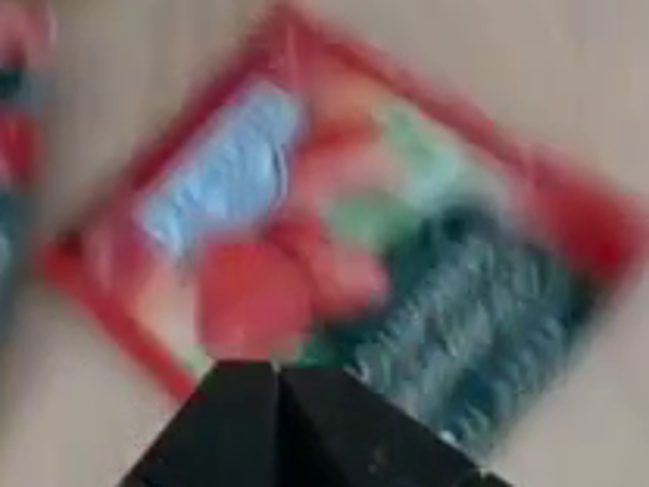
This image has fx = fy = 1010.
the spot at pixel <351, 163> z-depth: 0.163 meters
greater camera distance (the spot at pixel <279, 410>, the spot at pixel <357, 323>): The spot at pixel <357, 323>
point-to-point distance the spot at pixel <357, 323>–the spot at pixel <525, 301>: 0.024 meters
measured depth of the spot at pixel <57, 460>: 0.157 meters
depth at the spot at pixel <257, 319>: 0.154 meters
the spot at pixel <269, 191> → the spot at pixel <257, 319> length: 0.021 meters
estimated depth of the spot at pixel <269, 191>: 0.163 meters
